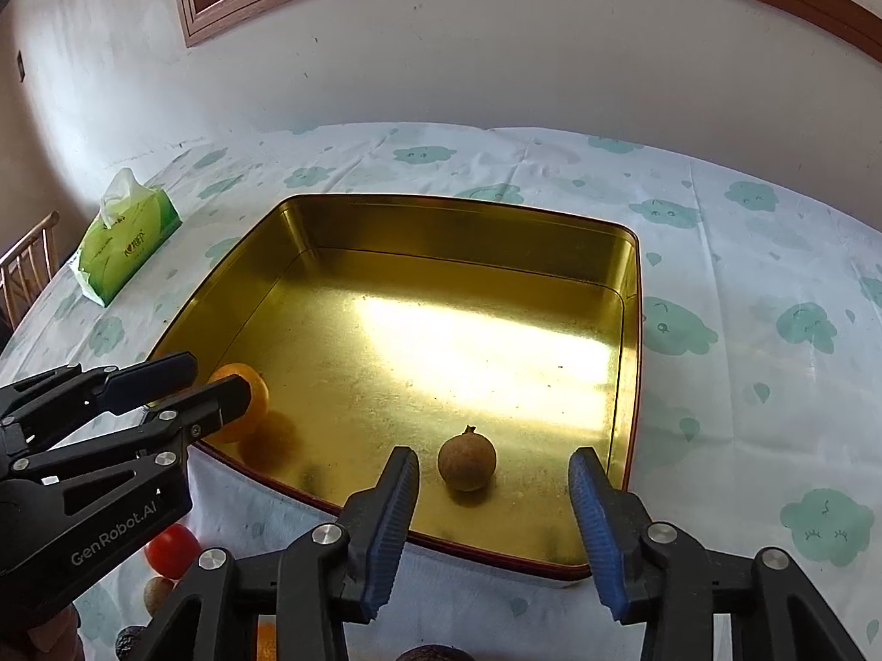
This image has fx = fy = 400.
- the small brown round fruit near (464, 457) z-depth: 0.161 m
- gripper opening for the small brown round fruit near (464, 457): 0.025 m
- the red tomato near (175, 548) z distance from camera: 0.123 m
